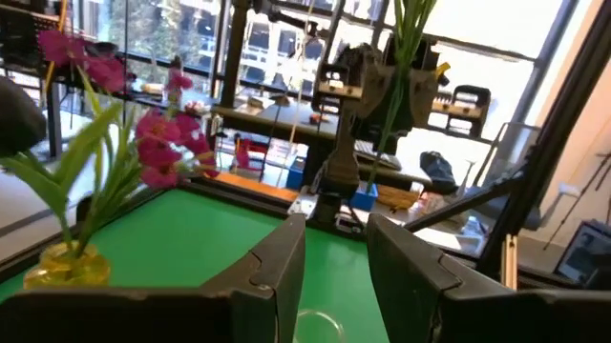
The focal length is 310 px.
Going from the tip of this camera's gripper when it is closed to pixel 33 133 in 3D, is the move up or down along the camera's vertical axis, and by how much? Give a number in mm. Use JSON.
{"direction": "up", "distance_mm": 41}

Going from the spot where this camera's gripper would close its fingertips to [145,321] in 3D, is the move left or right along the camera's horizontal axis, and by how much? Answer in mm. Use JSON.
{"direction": "left", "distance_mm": 29}

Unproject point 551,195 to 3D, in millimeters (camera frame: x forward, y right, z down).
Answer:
(2612, 2072, 180)

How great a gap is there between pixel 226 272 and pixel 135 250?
507mm

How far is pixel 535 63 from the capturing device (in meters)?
2.990

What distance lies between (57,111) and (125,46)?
1.201 m

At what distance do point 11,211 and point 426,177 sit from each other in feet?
7.779

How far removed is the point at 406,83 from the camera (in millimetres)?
278

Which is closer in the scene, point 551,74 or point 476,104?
point 476,104

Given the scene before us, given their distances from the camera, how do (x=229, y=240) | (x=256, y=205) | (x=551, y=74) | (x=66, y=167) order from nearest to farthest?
(x=66, y=167)
(x=229, y=240)
(x=256, y=205)
(x=551, y=74)

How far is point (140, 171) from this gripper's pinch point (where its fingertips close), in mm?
210

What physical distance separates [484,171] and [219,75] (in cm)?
288.9

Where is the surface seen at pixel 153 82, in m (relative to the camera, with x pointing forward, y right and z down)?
(2.206, -1.115, -0.664)

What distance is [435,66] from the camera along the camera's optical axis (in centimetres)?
34.4

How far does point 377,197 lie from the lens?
3063 millimetres

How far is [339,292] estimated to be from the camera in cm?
50.8

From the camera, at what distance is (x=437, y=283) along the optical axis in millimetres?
60

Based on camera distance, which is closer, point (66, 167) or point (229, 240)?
point (66, 167)

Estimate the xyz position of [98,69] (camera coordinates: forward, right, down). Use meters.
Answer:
(0.255, -0.174, -0.088)

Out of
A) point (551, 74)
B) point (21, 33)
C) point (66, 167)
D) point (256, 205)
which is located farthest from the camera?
point (551, 74)

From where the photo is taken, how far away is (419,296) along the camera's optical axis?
0.215ft

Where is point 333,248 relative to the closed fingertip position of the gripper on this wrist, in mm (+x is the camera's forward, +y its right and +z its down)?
(521, 41, 131)

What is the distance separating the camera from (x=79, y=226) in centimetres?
50.0

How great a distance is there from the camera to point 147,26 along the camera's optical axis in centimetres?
328.6

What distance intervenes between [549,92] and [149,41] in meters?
4.048
